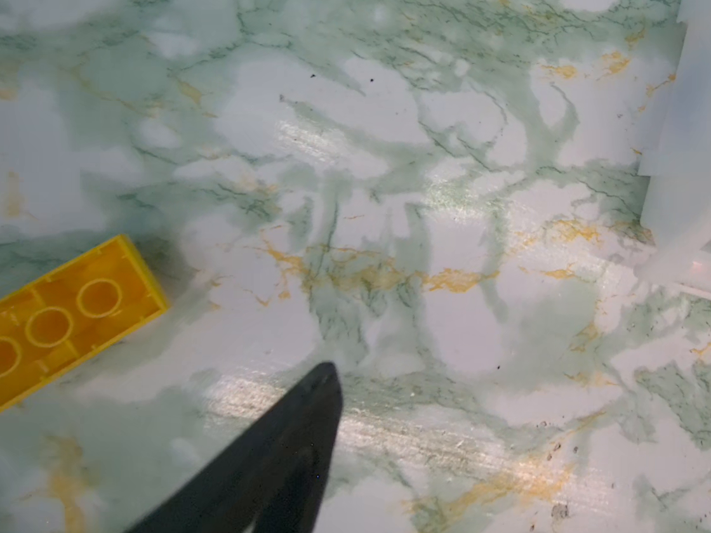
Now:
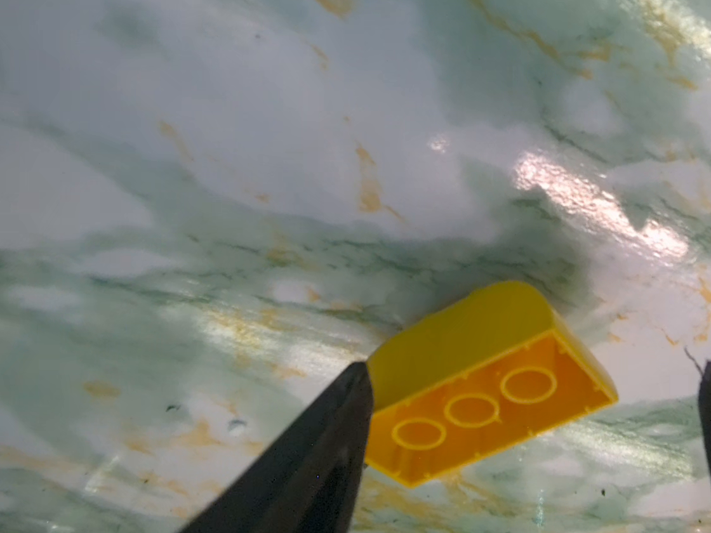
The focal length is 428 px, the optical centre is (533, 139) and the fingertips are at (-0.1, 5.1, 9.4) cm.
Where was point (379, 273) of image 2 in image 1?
[14, 268]
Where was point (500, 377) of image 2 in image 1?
[76, 291]
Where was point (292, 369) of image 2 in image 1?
out of view
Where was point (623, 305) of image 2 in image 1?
[213, 272]
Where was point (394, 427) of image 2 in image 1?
out of view
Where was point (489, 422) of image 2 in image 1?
[63, 341]
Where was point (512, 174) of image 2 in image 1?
[115, 178]
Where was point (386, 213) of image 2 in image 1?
[25, 216]
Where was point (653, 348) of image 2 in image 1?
[249, 311]
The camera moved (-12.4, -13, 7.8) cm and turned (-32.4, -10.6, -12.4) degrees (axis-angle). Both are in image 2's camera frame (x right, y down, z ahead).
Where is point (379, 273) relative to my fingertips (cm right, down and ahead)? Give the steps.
In image 1: (14, 268)
Lens distortion: small
Corrected for the turn = (14, 268) rotated by (32.4, 10.6, 12.4) degrees = (163, -76)
Shift in y = -76 - 273 = -349 px
Pixels from centre = -76 - 139 = -215 px
Depth = (focal length × move down - pixels from centre × move ahead) / shift = (428 × (-13) - (-215) × 7.8) / (-349) = (-5564 - (-1677)) / (-349) = -3887 / (-349) = 11.1 cm
Right of the camera ≈ -4.0 cm
Down from the camera ≈ 3.3 cm
Offset = (right, down, depth) - fingertips = (-4.0, 3.3, 11.1) - (-0.1, 5.1, 9.4) = (-3.9, -1.8, 1.7) cm
Between the fingers? no
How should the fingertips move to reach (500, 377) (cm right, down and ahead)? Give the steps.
In image 1: (76, 291)
Lens distortion: small
Corrected for the turn = (76, 291) rotated by (32.4, 10.6, 12.4) degrees = (216, -43)
Shift in y = -43 - 377 = -420 px
Pixels from centre = -43 - 139 = -182 px
Depth = (focal length × move down - pixels from centre × move ahead) / shift = (428 × (-13) - (-182) × 7.8) / (-420) = (-5564 - (-1419.6)) / (-420) = -4144.4 / (-420) = 9.9 cm
Right of the camera ≈ -0.8 cm
Down from the camera ≈ 5.2 cm
Offset = (right, down, depth) - fingertips = (-0.8, 5.2, 9.9) - (-0.1, 5.1, 9.4) = (-0.7, 0.1, 0.5) cm
Between the fingers? yes
